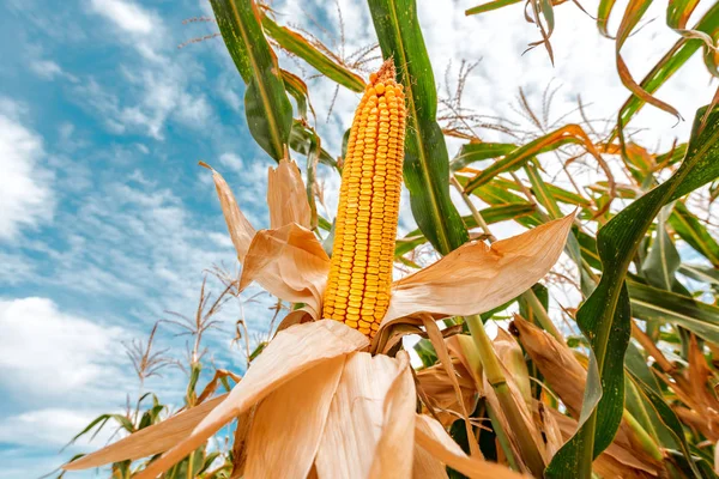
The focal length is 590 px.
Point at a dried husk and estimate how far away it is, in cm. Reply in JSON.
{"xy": [247, 393], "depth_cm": 31.5}
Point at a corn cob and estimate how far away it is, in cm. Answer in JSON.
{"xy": [368, 208], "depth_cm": 43.2}
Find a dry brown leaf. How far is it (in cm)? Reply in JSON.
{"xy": [481, 274], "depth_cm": 41.8}
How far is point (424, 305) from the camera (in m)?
0.422
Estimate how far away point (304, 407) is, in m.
0.341
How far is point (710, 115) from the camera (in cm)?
40.5
